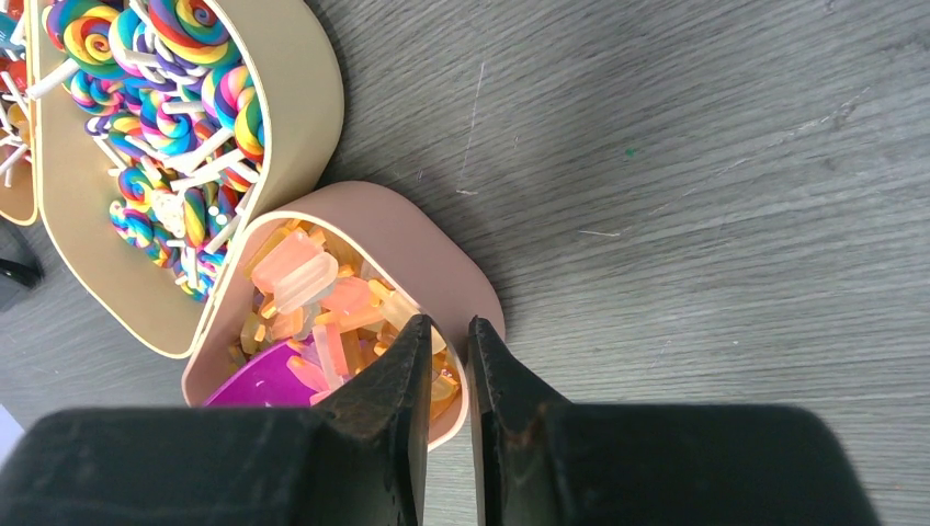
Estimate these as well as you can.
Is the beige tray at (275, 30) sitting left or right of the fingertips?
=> It's left for the beige tray at (275, 30).
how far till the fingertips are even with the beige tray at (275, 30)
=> About 2.4 in along the axis.
